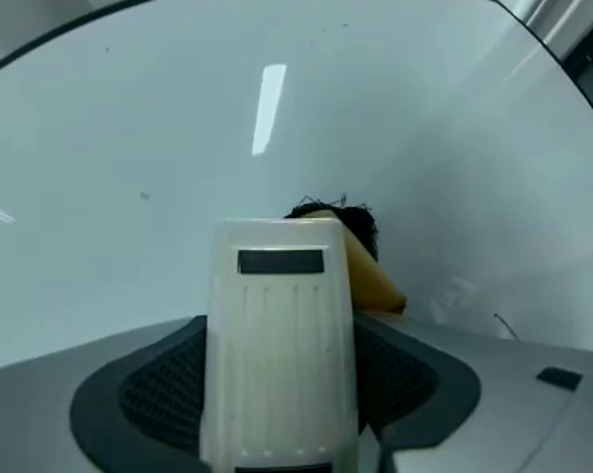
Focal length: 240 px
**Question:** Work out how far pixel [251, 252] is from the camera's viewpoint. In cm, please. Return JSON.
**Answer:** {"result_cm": 9.1}

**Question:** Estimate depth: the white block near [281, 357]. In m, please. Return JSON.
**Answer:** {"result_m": 0.078}

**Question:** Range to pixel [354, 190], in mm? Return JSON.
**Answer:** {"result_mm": 139}

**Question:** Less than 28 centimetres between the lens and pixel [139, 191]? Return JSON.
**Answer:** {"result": true}

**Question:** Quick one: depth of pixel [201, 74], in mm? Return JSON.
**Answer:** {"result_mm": 144}

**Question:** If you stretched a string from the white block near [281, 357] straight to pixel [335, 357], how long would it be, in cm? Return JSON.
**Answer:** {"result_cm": 1.8}

